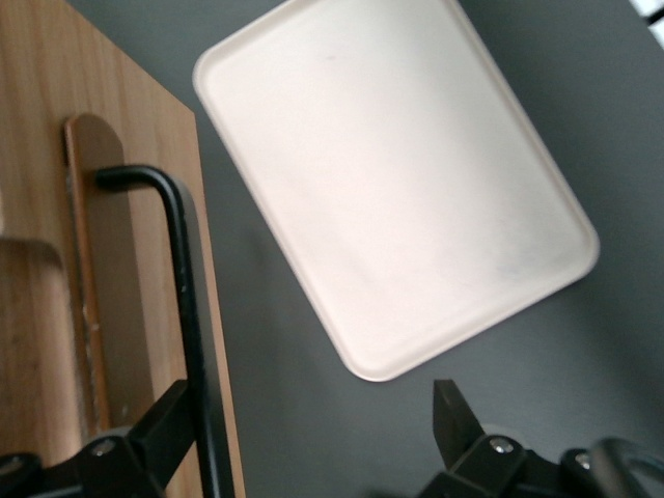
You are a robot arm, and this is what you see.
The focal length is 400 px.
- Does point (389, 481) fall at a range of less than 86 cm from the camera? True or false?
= True.
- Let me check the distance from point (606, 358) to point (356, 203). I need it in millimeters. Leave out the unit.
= 291
